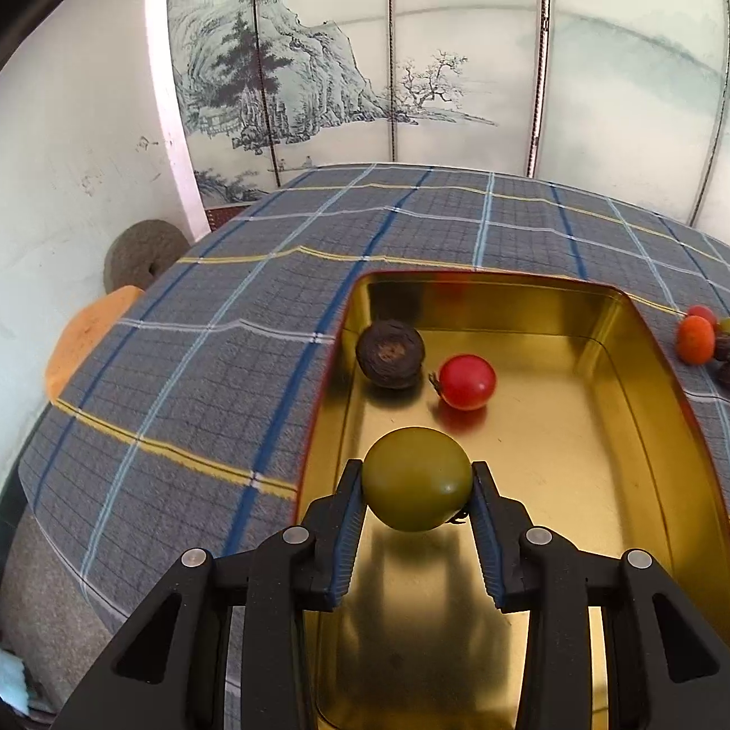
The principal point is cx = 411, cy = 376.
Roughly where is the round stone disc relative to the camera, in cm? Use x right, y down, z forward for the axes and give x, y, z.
(-114.6, -51.7, 104.1)
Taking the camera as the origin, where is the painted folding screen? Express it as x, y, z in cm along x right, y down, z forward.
(-0.2, -89.0, 76.1)
